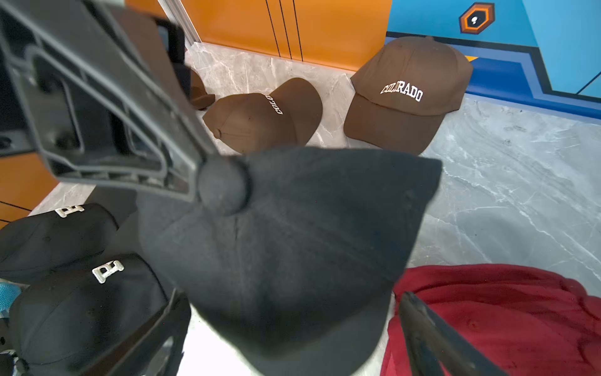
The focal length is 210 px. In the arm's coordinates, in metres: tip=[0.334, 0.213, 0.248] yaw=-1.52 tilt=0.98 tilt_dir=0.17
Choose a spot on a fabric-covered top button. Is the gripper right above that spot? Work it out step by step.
Fabric-covered top button: at (223, 185)
Where the gripper would land: (325, 308)
Error right in the image ≈ -0.009 m
Error up in the image ≈ 0.025 m
Image right, in the arm's axes = (cos(yaw), sin(yaw)) = (cos(-1.52), sin(-1.52)) = (0.051, -0.999)
Image up, in the arm's axes = (-sin(yaw), cos(yaw)) = (0.999, 0.051)
Move = error right × image right + error up × image up = -0.009 × (0.051, -0.999) + 0.025 × (0.999, 0.051) = (0.025, 0.010) m
Target = tip + move = (0.334, 0.213) + (0.025, 0.010) = (0.359, 0.223) m
Distance to move = √(0.025² + 0.010²) = 0.027 m
Lined up (within 0.02 m)? 0.027 ≥ 0.02, so no
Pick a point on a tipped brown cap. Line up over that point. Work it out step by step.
Tipped brown cap: at (264, 117)
Where the gripper would land: (325, 308)
Error right in the image ≈ -0.083 m
Error up in the image ≈ 0.271 m
Image right, in the arm's axes = (cos(yaw), sin(yaw)) = (cos(-1.52), sin(-1.52)) = (0.051, -0.999)
Image up, in the arm's axes = (-sin(yaw), cos(yaw)) = (0.999, 0.051)
Move = error right × image right + error up × image up = -0.083 × (0.051, -0.999) + 0.271 × (0.999, 0.051) = (0.266, 0.097) m
Target = tip + move = (0.334, 0.213) + (0.266, 0.097) = (0.600, 0.310) m
Distance to move = √(0.266² + 0.097²) = 0.283 m
Already lined up (within 0.02 m)? 0.283 ≥ 0.02, so no
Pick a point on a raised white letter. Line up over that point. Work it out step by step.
Raised white letter: at (107, 270)
Where the gripper would land: (325, 308)
Error right in the image ≈ -0.304 m
Error up in the image ≈ 0.042 m
Image right, in the arm's axes = (cos(yaw), sin(yaw)) = (cos(-1.52), sin(-1.52)) = (0.051, -0.999)
Image up, in the arm's axes = (-sin(yaw), cos(yaw)) = (0.999, 0.051)
Move = error right × image right + error up × image up = -0.304 × (0.051, -0.999) + 0.042 × (0.999, 0.051) = (0.026, 0.306) m
Target = tip + move = (0.334, 0.213) + (0.026, 0.306) = (0.360, 0.519) m
Distance to move = √(0.026² + 0.306²) = 0.307 m
Already lined up (within 0.02 m)? 0.307 ≥ 0.02, so no
